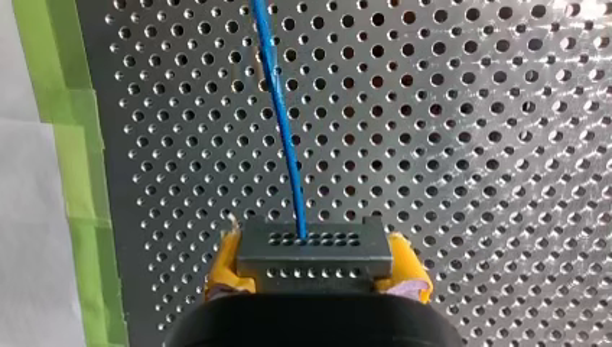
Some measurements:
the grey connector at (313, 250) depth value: 11 cm
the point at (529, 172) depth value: 31 cm
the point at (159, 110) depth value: 33 cm
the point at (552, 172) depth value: 31 cm
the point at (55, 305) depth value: 41 cm
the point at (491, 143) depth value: 31 cm
